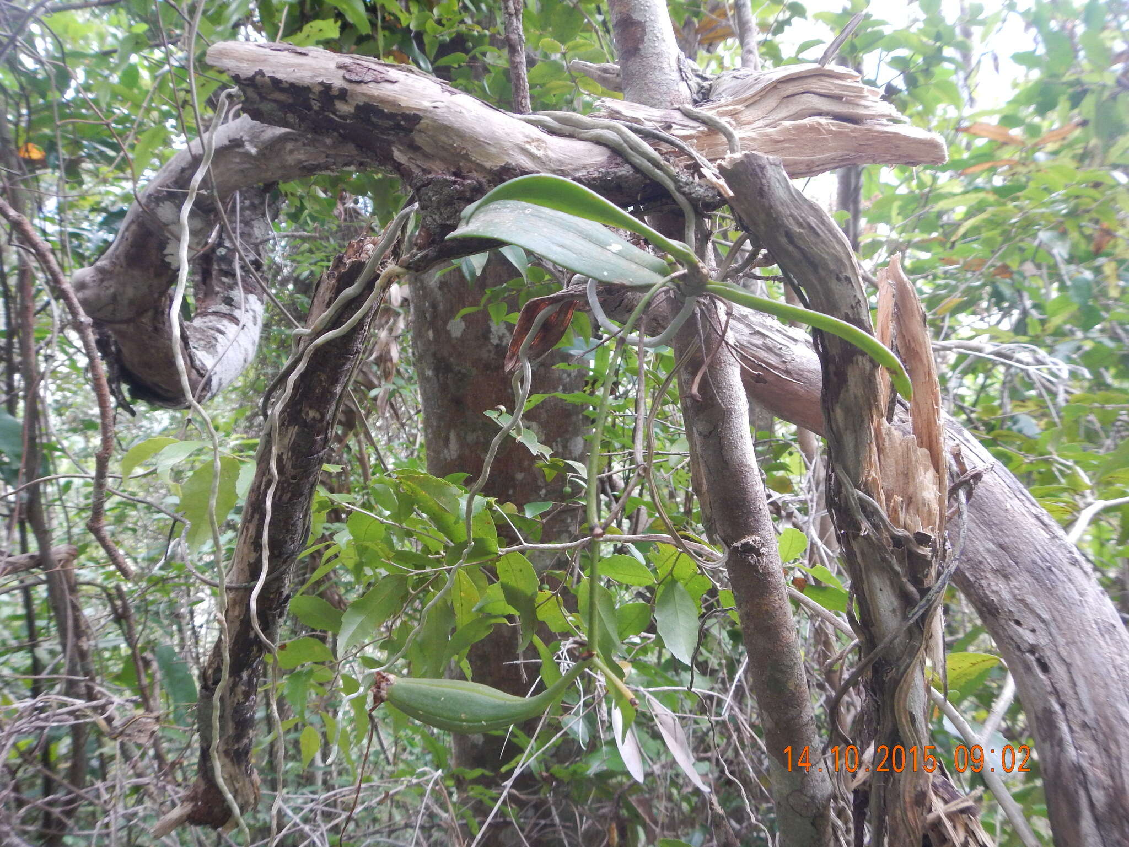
- I need to know: is pixel (616, 144) over 40 inches from the camera?
- No.
- Which one is deeper in the image, the green seed pod at (467, 700) or pixel (450, 172)? Answer in a sentence.
- Of the pair pixel (450, 172) and the green seed pod at (467, 700), the one farther out is pixel (450, 172).
- Give me the depth of the green leaf at (576, 208). Answer in a sentence.
- The green leaf at (576, 208) appears at a camera distance of 16.3 inches.
- quick check: pixel (1085, 601) or pixel (771, 227) closer to cam? Answer in a sentence.
- Comparing pixel (1085, 601) and pixel (771, 227), the smaller distance from the camera belongs to pixel (771, 227).
